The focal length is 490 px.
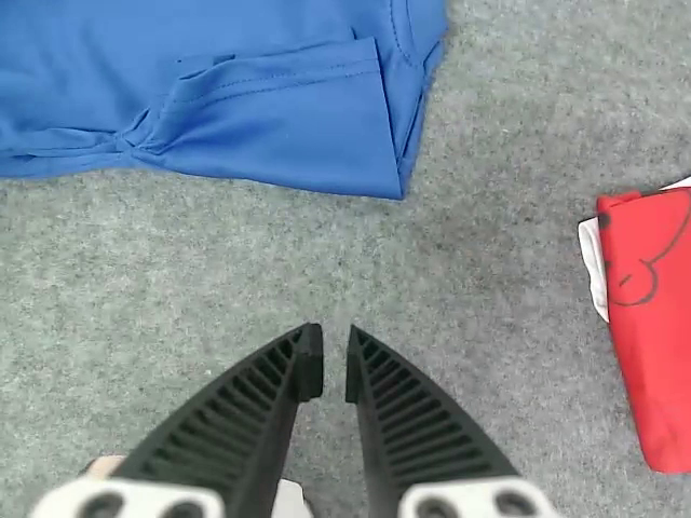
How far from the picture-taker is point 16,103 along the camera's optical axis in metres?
0.237

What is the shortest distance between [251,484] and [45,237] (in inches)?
8.60

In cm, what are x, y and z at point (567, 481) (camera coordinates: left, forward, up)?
(-11.9, 27.4, -12.5)

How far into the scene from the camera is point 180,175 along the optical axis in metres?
0.254

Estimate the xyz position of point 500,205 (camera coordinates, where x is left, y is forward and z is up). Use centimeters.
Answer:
(-8.2, 27.5, 3.1)

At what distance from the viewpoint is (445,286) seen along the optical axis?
0.269 m

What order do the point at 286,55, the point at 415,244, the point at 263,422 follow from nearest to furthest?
the point at 263,422
the point at 286,55
the point at 415,244

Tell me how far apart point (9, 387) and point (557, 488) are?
0.292 meters

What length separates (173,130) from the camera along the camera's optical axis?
237 millimetres

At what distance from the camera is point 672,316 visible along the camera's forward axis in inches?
9.89

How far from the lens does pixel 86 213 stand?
247mm

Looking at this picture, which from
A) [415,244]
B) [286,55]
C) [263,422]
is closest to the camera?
[263,422]

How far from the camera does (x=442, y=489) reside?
0.075 meters

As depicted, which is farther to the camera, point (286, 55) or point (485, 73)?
point (485, 73)

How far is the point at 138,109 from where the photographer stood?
247 mm

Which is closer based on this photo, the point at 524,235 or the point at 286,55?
the point at 286,55

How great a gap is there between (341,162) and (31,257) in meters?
0.161

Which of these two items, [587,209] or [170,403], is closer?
[170,403]

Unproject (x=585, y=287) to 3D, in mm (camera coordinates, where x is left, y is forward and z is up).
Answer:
(-132, 281, -16)

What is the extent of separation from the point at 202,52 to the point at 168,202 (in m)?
0.080

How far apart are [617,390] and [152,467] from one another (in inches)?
10.88

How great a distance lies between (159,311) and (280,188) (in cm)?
8.9

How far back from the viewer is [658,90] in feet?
0.947
